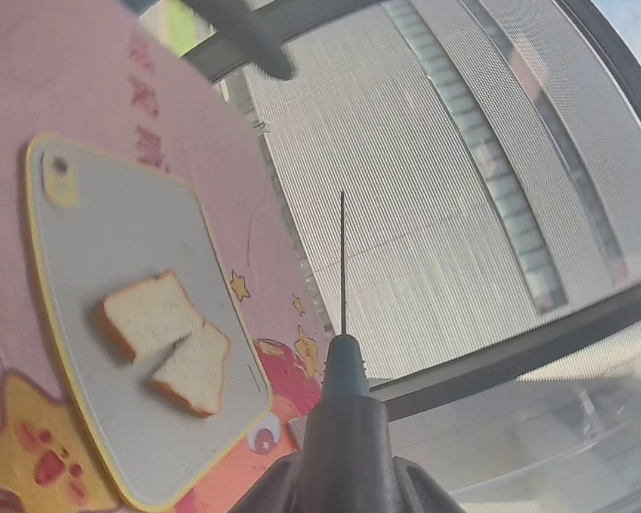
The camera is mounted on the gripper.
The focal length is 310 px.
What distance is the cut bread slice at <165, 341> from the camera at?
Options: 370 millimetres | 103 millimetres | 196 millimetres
196 millimetres
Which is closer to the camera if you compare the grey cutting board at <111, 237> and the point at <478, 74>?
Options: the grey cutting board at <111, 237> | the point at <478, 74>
the grey cutting board at <111, 237>
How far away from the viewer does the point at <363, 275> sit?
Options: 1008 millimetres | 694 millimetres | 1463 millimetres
1008 millimetres
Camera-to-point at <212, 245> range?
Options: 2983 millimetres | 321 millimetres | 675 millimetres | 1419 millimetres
321 millimetres
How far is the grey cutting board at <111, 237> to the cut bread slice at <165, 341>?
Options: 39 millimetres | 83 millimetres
83 millimetres
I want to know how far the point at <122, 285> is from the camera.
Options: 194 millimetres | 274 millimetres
194 millimetres
